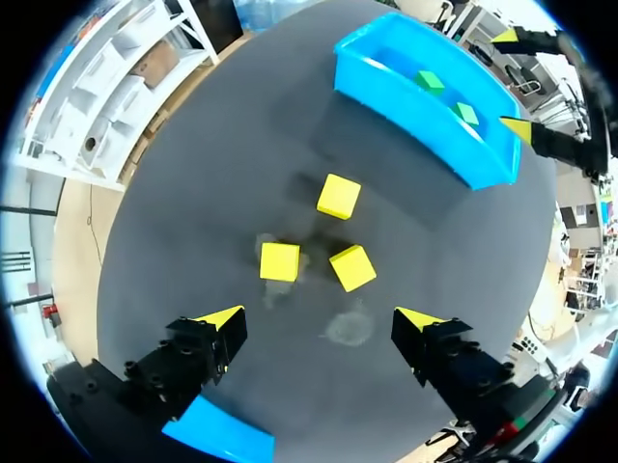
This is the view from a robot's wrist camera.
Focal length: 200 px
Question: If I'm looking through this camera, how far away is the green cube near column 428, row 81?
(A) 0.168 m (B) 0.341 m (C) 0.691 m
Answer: A

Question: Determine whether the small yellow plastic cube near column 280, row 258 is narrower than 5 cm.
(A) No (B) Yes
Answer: B

